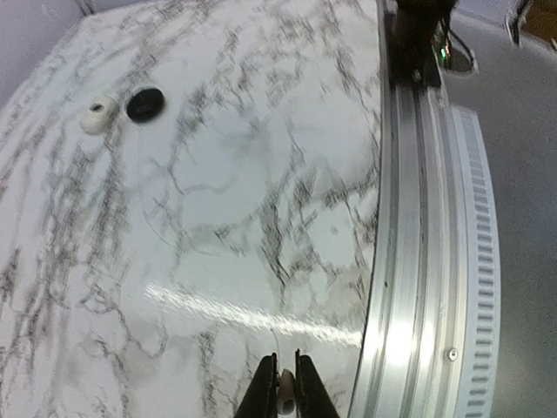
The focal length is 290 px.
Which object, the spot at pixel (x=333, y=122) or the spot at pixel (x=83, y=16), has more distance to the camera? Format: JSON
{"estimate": "spot at pixel (x=83, y=16)"}
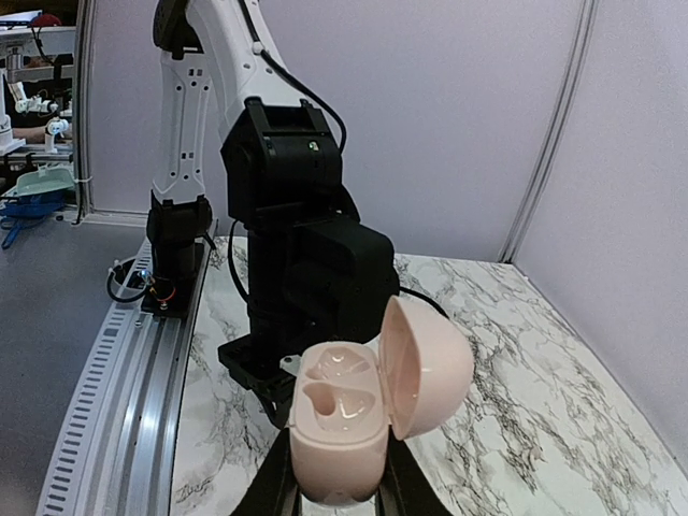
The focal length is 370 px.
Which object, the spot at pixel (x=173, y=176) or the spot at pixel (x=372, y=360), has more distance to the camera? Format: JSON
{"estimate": "spot at pixel (x=173, y=176)"}
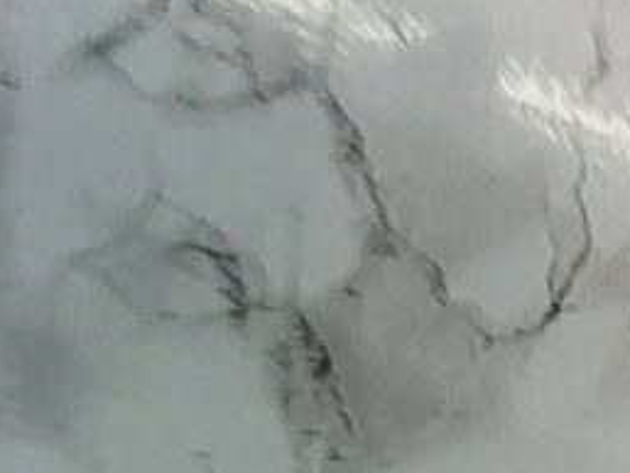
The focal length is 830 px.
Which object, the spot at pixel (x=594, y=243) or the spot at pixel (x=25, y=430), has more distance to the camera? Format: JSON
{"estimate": "spot at pixel (x=25, y=430)"}
